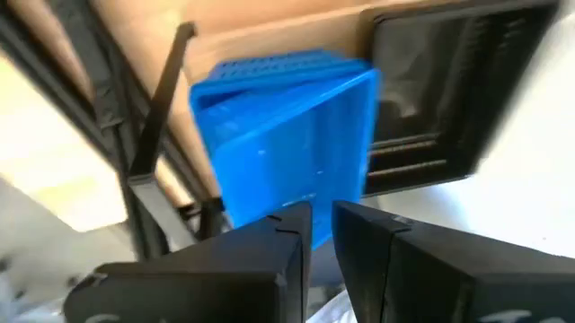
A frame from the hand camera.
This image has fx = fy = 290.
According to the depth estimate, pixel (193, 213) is 36 cm from the camera.
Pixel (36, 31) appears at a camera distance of 22 cm.
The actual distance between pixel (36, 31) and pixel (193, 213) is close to 23 cm.
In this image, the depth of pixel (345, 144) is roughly 24 cm.
